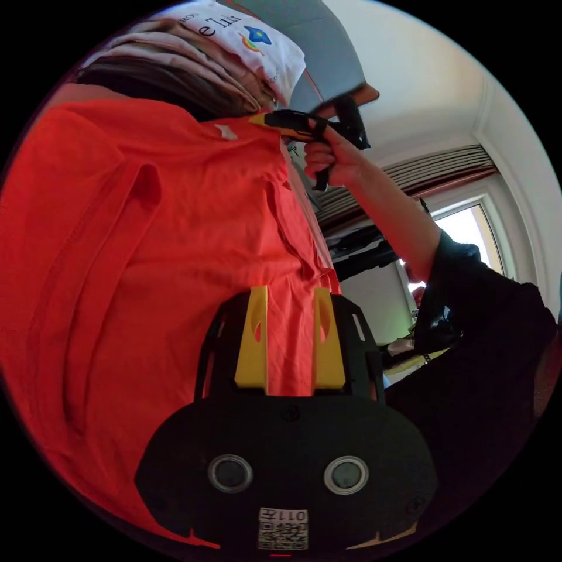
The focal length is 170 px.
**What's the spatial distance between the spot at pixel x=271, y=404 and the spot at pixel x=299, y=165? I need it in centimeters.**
roughly 142.0 cm

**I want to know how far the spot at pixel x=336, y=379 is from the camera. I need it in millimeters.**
Roughly 62 mm from the viewpoint.

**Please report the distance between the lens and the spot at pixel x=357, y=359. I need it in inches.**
Estimated at 2.7 in.

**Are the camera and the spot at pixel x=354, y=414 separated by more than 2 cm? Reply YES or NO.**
YES

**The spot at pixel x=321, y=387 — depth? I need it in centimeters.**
Roughly 6.1 cm.

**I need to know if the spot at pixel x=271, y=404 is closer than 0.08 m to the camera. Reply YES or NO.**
YES

